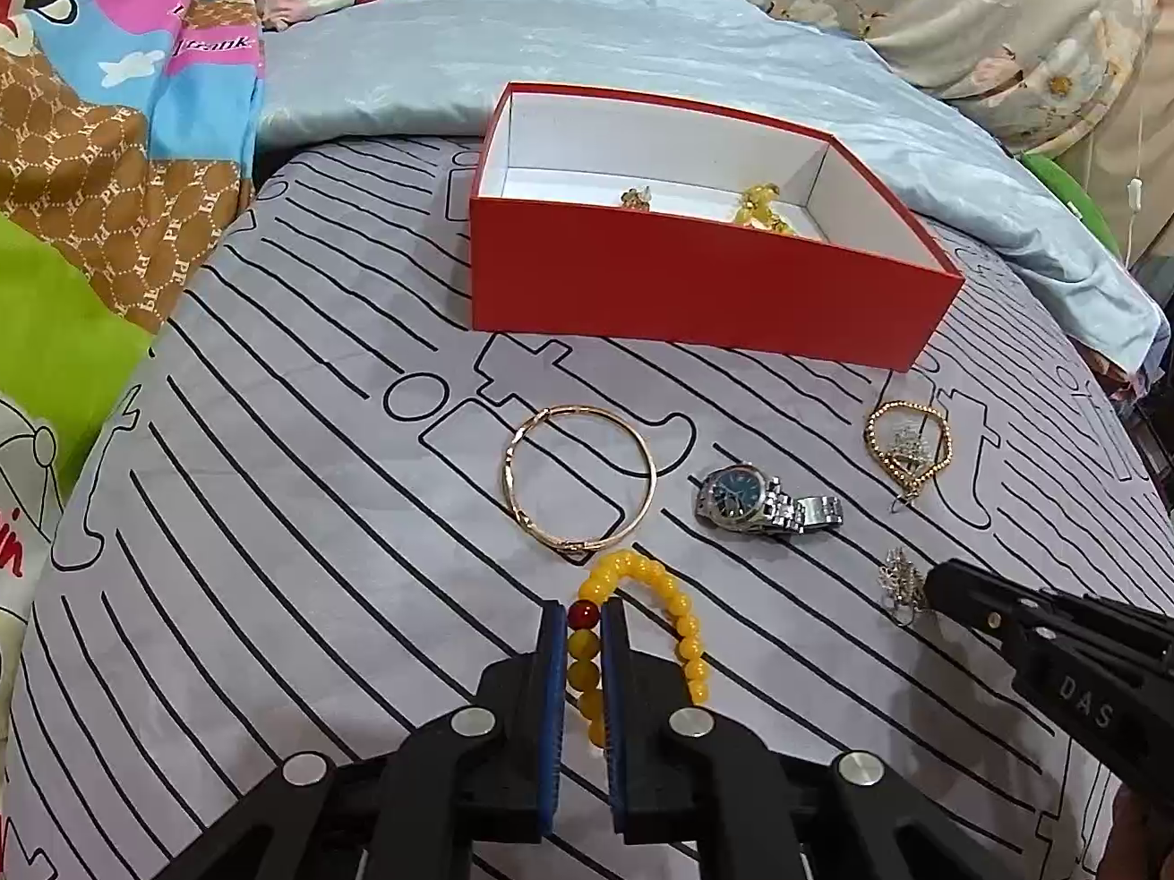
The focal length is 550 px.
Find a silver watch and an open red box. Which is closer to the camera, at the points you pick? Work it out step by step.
Silver watch: pixel (748, 502), depth ~ 18.4 cm
Open red box: pixel (697, 285), depth ~ 21.4 cm
Depths: 18.4 < 21.4
Closer: silver watch
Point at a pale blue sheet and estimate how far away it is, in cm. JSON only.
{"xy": [581, 25], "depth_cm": 54.7}
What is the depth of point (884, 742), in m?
0.151
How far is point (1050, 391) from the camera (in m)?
0.277
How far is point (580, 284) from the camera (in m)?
0.214
